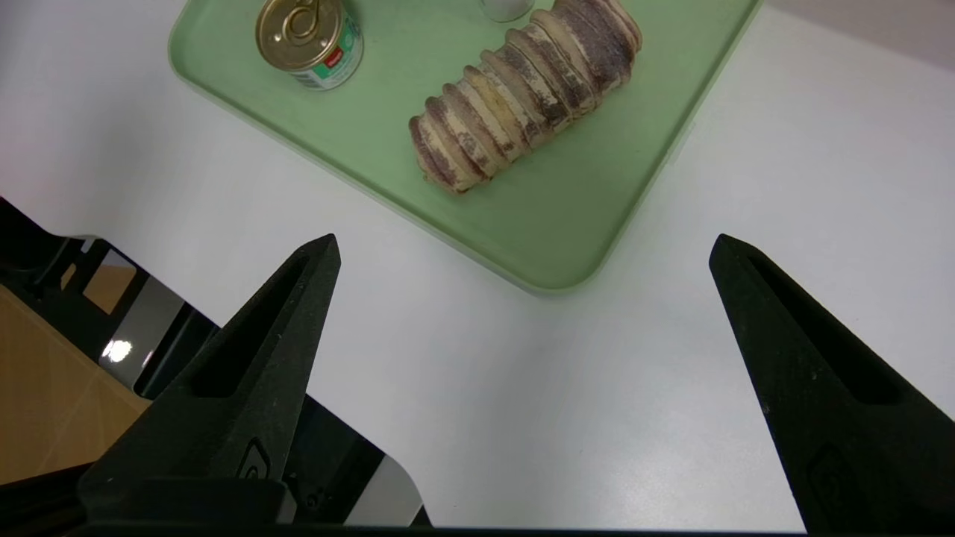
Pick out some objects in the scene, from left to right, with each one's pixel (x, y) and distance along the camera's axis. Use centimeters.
1. small tin can: [318, 42], 32.1 cm
2. green tray: [550, 221], 31.0 cm

